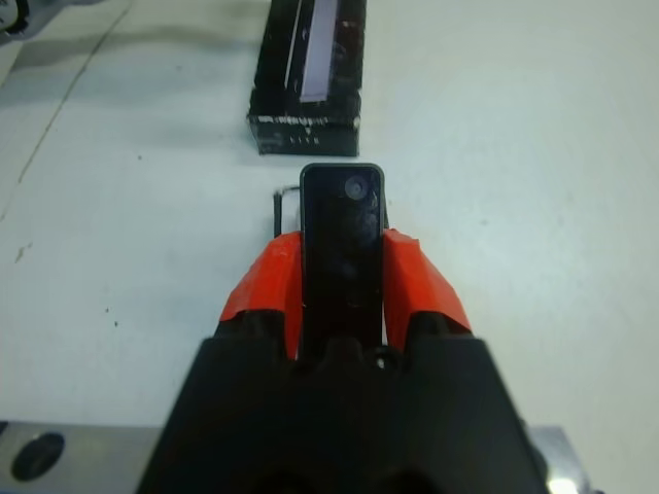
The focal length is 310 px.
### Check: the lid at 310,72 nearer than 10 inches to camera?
Yes

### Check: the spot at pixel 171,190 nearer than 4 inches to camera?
No

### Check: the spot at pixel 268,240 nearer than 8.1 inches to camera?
Yes

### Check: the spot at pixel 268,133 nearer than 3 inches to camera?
No

